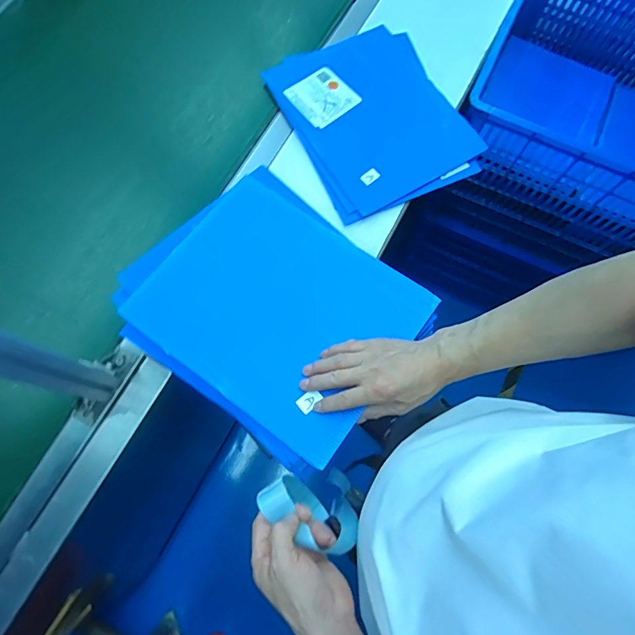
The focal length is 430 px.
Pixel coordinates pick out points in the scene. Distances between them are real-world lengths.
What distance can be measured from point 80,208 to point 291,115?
63.0cm

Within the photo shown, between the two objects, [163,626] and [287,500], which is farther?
[163,626]

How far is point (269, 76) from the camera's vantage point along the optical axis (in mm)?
813

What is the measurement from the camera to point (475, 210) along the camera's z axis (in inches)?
43.08

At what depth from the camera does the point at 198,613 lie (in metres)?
1.29

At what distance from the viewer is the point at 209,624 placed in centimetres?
128.7

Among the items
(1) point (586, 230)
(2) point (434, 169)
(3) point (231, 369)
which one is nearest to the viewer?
(3) point (231, 369)

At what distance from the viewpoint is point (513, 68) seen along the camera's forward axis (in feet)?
3.41

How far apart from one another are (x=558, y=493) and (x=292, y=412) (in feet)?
1.07

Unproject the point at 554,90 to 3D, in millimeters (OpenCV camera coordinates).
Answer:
(565, -542, 1036)

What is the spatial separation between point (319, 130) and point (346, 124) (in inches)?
2.10

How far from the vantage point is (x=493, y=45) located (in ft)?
2.81

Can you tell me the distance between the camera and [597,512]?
8.81 inches

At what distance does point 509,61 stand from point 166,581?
1679mm

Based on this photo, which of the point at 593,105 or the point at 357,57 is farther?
the point at 593,105

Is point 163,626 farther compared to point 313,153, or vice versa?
point 163,626

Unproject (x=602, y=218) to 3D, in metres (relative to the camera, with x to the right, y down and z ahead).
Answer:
(0.610, -0.212, 0.925)

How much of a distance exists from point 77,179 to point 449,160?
88.8 centimetres

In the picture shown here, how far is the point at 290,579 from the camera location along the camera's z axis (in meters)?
0.38

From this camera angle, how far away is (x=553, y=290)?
0.42 metres

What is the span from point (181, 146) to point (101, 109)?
0.20 meters

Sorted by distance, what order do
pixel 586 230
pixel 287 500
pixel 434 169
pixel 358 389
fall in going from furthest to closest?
pixel 586 230, pixel 434 169, pixel 358 389, pixel 287 500

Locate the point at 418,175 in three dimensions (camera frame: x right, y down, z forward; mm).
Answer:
(179, -250, 765)
